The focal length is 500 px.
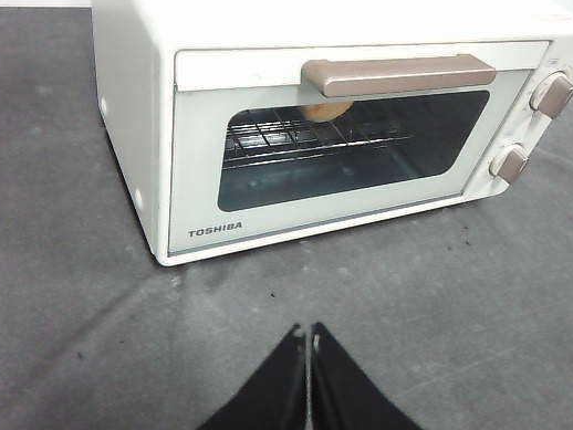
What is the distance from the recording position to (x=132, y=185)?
0.400 metres

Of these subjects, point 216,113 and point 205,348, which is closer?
point 216,113

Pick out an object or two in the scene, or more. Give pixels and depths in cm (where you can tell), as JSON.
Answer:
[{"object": "oven", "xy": [157, 119], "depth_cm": 28.5}, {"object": "bread", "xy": [325, 109]}]

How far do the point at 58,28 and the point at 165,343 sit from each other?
47.2 centimetres

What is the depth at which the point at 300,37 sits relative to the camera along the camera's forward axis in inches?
11.28

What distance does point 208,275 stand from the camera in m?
0.406

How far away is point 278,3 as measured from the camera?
311 mm

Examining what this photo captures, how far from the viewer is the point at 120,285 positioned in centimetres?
38.5

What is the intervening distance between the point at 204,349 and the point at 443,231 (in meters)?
0.272

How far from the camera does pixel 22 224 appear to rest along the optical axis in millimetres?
409

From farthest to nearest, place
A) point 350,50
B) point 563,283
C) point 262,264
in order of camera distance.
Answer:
point 563,283
point 262,264
point 350,50

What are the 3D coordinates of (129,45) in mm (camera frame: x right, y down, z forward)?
(-95, -103, 313)

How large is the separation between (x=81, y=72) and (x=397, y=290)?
0.424m

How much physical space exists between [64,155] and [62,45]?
20.8cm

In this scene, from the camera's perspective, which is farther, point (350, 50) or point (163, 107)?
point (350, 50)

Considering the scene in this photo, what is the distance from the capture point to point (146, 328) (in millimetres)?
363

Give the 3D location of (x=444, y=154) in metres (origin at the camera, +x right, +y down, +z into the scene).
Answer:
(0.139, -0.054, 0.439)

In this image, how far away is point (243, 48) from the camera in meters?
0.274
